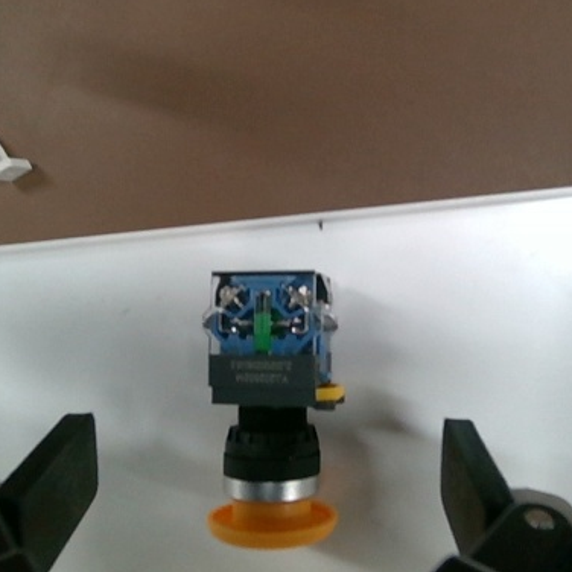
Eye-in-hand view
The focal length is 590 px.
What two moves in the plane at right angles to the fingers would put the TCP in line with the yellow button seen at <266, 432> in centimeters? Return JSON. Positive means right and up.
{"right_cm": -0.3, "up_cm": -0.8}
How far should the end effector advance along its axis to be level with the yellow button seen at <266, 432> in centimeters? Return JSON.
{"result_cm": 1.4}
